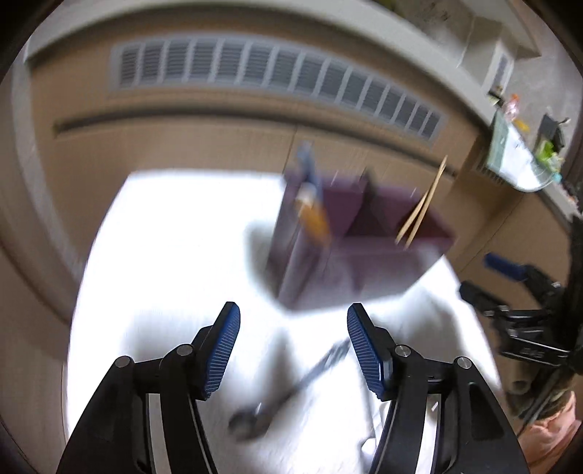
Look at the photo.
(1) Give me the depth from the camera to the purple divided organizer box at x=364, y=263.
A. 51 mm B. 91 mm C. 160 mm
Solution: C
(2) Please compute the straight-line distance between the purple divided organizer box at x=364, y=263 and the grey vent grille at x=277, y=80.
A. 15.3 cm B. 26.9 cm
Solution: B
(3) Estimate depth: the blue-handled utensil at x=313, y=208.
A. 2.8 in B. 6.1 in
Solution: B
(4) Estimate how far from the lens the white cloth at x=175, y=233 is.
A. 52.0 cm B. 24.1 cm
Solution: B
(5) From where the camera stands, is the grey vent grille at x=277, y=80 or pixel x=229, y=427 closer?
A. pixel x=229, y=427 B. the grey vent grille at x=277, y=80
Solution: A
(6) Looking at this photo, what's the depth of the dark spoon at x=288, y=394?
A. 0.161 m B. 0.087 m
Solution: A
